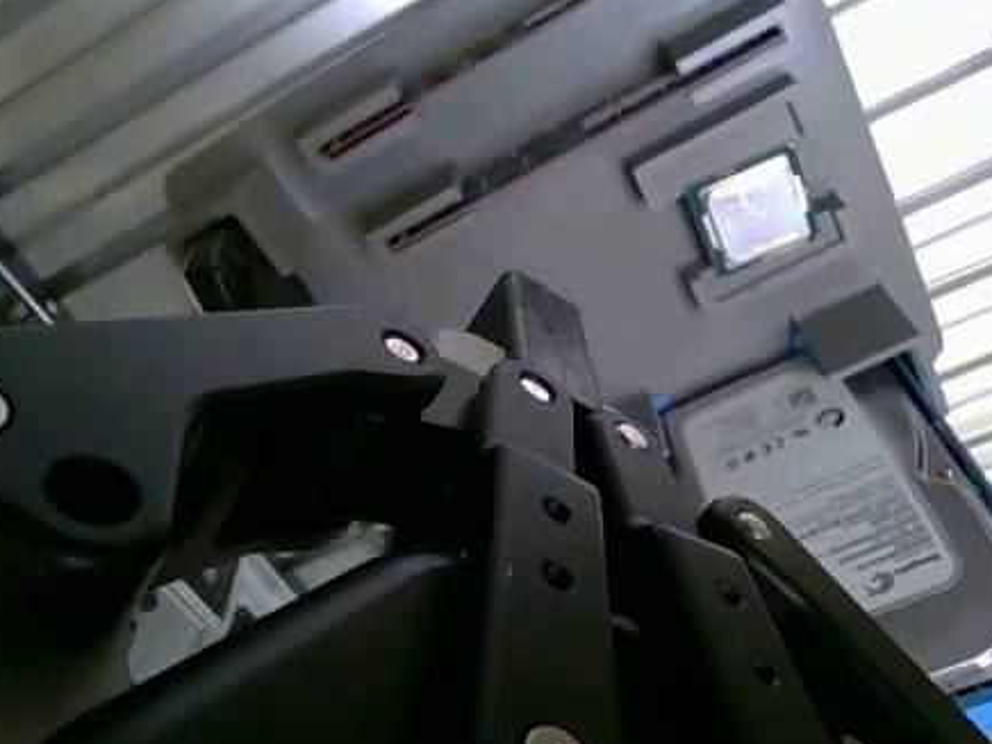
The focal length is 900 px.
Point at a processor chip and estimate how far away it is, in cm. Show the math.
Location: (754, 215)
Edges: (699, 233), (807, 191)
Size in the image = √((807 - 699)² + (233 - 191)²) = 116 px
Real size ≈ 3.7 cm
Depth = focal length × real size / size in the image = 900 × 3.7 / 116 = 28.7 cm
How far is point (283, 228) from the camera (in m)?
0.291
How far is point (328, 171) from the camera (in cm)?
27.7
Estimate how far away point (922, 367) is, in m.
0.299
